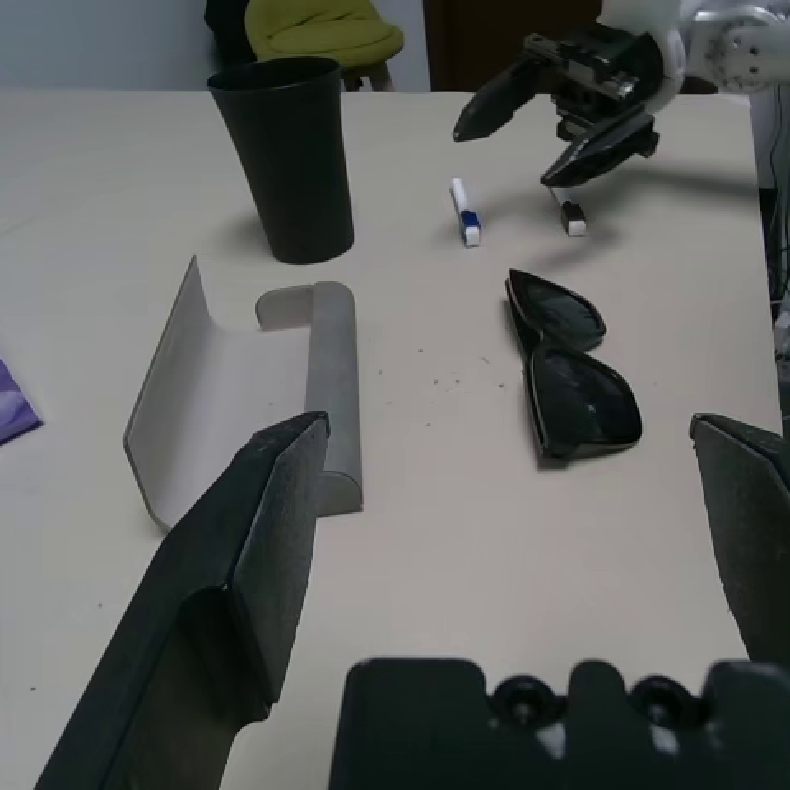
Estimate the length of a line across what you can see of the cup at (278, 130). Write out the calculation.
Physical size: about 13.1 cm
Endpoints: (273, 60), (288, 262)
Apparent size = sqrt((288 - 273)^2 + (262 - 60)^2) = 203 px
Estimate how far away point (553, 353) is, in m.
0.305
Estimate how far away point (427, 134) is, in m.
0.645
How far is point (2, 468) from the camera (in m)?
0.304
